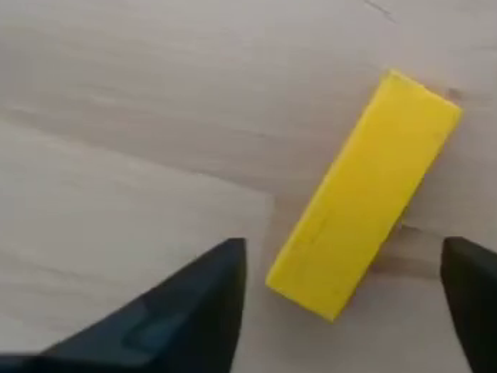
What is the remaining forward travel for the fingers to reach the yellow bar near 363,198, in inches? 0.8 in.
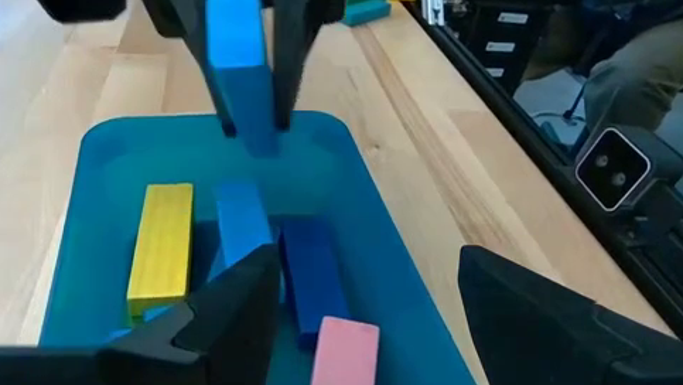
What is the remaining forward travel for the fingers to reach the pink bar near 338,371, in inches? 1.7 in.
